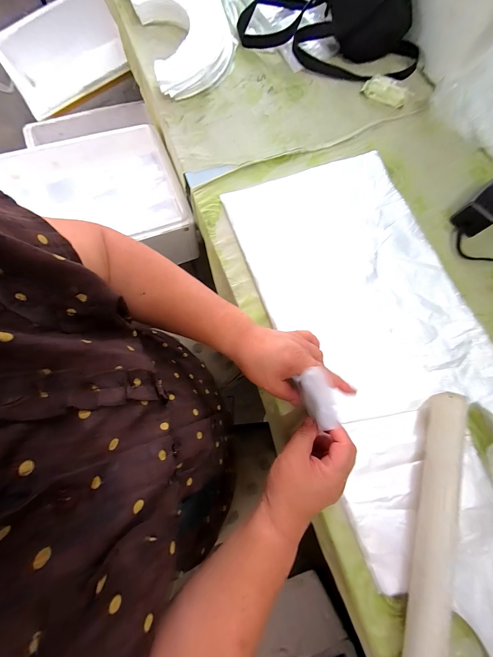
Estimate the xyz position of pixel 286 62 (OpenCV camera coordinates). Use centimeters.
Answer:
(8.8, -58.4, 54.4)

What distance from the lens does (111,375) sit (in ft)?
0.648

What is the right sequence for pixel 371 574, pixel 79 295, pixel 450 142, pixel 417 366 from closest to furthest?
pixel 79 295, pixel 371 574, pixel 417 366, pixel 450 142

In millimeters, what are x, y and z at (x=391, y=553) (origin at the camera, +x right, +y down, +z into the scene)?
(184, 284, 313)

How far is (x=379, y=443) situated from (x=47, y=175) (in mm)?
836

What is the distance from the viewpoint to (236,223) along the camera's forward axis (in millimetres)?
447

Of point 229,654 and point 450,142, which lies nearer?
point 229,654

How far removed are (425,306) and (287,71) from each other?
57.8 cm

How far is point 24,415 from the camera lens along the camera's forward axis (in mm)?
145

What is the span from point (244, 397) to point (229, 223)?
2.324 feet

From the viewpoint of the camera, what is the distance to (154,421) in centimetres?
22.2

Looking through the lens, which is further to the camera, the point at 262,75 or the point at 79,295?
the point at 262,75

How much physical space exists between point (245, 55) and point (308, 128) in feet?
0.820

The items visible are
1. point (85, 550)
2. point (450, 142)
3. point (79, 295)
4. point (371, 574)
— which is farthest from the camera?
point (450, 142)

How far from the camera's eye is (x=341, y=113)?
1.636 ft

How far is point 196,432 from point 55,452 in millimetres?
154

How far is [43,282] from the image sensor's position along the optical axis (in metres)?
0.176

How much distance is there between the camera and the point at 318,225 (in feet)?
1.437

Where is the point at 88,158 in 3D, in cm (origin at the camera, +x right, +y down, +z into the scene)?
(-35.9, -38.5, 56.2)

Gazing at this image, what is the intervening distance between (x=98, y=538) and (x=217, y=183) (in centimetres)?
50.8

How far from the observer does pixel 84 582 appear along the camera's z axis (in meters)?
0.134

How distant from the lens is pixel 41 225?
0.723 ft

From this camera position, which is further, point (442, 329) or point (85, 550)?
point (442, 329)
